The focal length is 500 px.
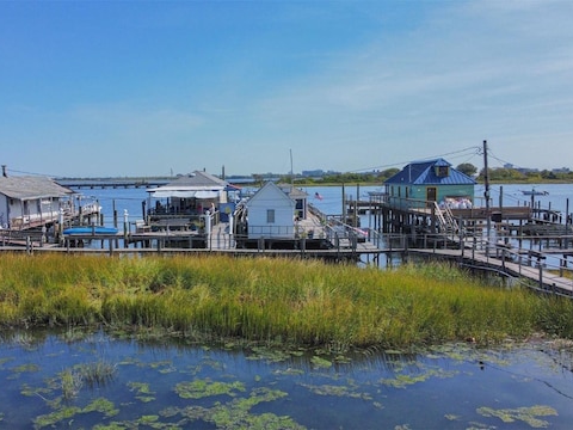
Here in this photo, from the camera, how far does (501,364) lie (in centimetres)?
1105

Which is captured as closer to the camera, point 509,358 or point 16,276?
point 509,358

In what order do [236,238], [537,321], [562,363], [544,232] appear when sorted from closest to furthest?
[562,363], [537,321], [236,238], [544,232]

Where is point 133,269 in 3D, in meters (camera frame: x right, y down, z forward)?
(-4.95, 1.75, 15.76)

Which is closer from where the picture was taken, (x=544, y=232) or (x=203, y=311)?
(x=203, y=311)

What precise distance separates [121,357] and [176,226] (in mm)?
22125

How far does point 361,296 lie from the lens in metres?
14.0

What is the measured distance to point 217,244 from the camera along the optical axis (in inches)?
1093

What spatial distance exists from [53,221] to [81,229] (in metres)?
8.18

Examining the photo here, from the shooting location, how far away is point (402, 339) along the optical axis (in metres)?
11.9

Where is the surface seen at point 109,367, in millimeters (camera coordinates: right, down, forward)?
(-3728, 3202, 10239)

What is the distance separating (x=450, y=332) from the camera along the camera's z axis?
12.6 meters

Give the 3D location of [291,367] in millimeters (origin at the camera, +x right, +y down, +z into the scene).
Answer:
(105, 3224, 10570)

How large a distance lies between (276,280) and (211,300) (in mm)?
2511

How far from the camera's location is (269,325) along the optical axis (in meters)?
12.3

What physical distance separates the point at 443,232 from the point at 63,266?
85.3 ft

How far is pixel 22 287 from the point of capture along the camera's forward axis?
14.3 m

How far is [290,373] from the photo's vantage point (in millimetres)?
10263

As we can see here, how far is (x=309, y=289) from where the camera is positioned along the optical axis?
14.1 m

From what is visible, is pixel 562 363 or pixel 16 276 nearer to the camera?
pixel 562 363

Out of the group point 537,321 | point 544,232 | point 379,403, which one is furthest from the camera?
point 544,232

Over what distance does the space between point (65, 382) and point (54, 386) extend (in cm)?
22

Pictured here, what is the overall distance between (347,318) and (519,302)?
200 inches
